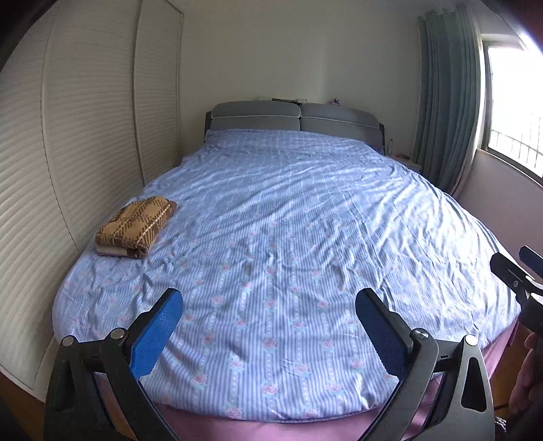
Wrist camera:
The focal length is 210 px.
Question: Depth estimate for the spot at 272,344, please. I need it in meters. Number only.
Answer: 0.312

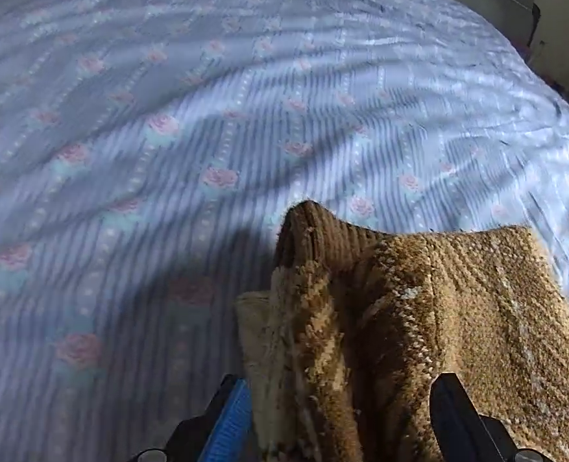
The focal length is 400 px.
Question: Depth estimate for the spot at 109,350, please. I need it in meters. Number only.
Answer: 0.173

